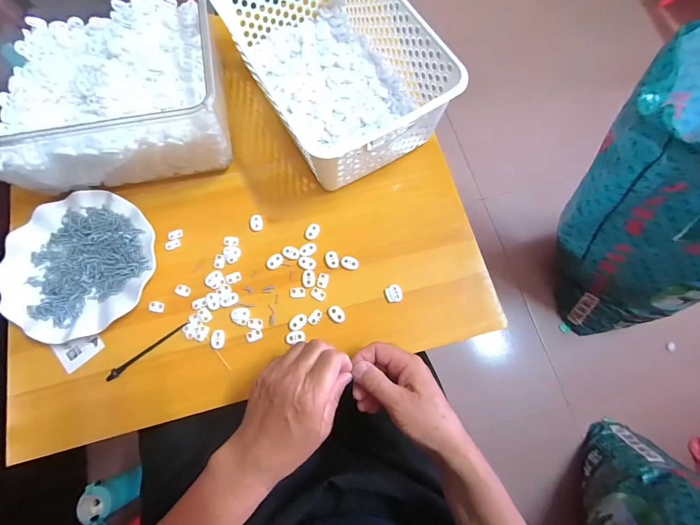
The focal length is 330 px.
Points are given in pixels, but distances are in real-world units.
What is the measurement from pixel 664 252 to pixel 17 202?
1.08 m

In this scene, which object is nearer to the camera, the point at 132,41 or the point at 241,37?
the point at 132,41

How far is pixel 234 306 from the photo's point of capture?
0.42 m

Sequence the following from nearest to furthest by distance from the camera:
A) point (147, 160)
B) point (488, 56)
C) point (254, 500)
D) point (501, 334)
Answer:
point (254, 500) → point (147, 160) → point (501, 334) → point (488, 56)

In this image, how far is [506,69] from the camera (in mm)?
1741

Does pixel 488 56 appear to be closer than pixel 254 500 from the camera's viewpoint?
No

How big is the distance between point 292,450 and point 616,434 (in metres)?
0.88

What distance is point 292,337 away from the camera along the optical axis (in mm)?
404

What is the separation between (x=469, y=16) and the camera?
5.519ft

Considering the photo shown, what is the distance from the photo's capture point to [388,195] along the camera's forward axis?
45.3 cm

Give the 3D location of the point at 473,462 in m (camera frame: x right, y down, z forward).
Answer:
(0.114, 0.183, 0.305)

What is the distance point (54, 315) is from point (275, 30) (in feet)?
1.62

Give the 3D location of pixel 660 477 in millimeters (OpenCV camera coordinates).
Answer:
(611, 423, 655)

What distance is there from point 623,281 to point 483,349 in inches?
17.33

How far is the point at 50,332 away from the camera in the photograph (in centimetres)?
38.6

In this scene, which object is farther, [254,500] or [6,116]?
[6,116]

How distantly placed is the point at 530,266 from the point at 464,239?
586 millimetres

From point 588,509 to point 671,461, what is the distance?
195 millimetres

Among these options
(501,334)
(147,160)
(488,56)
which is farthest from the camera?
(488,56)

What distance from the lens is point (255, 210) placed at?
0.45m

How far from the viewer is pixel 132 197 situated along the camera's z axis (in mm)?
446

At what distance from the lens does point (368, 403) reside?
1.152ft

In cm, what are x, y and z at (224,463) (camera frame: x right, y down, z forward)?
(-11.0, 17.7, 29.3)
